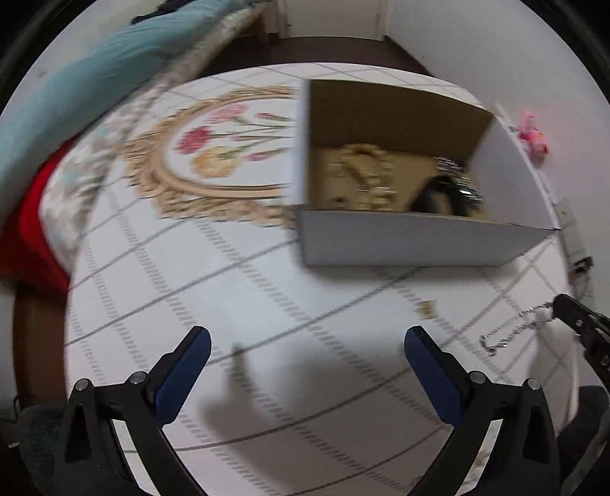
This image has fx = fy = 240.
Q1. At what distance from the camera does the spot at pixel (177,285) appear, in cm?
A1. Depth: 15.5cm.

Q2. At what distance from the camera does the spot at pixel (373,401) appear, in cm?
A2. Depth: 12.5cm.

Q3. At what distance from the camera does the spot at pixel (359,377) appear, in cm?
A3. Depth: 13.1cm.

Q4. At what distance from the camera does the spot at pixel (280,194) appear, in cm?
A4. Depth: 18.0cm.

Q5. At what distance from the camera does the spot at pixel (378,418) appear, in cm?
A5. Depth: 12.0cm.

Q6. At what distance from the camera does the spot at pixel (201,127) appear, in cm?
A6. Depth: 22.1cm.

